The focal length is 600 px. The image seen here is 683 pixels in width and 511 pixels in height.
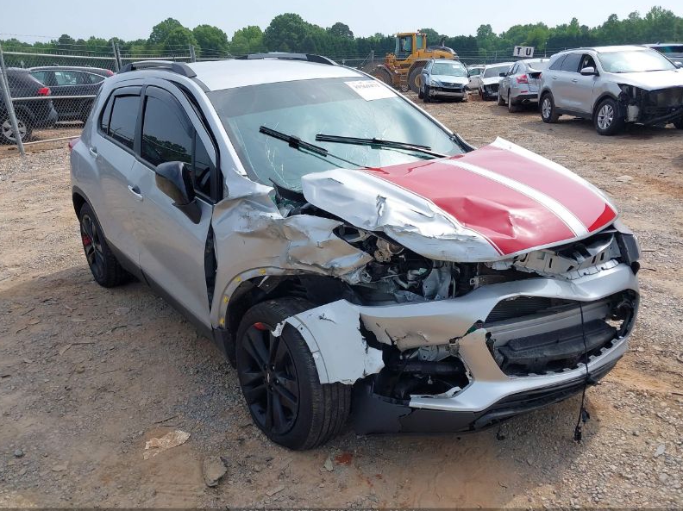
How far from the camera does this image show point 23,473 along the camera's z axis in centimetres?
304

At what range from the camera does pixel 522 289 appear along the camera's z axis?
2528mm

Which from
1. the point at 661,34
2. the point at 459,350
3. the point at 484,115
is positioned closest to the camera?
the point at 459,350

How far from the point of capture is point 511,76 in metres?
17.7

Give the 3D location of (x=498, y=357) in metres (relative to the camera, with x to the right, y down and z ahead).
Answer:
(0.67, 0.43, 2.55)

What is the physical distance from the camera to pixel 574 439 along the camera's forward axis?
299 cm

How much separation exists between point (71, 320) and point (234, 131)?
2443 mm

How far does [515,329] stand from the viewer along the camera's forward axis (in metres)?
2.58

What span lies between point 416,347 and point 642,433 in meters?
1.40

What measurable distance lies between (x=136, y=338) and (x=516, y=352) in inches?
115

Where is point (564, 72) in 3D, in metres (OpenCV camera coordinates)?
(5.08, -4.17, 13.55)

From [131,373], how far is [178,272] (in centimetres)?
84

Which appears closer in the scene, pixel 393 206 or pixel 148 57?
pixel 393 206

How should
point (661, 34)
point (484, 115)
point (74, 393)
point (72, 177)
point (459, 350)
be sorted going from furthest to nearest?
1. point (661, 34)
2. point (484, 115)
3. point (72, 177)
4. point (74, 393)
5. point (459, 350)

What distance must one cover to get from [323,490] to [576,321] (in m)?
1.41

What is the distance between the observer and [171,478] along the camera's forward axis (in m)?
2.93

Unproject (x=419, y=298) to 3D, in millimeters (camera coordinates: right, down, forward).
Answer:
(341, 188, 2602)

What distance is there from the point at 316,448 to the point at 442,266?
1.14m

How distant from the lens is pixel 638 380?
3.49m

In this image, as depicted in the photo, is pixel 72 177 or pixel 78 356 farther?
pixel 72 177

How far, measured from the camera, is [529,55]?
3355 cm

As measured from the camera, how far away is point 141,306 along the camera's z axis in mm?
4938
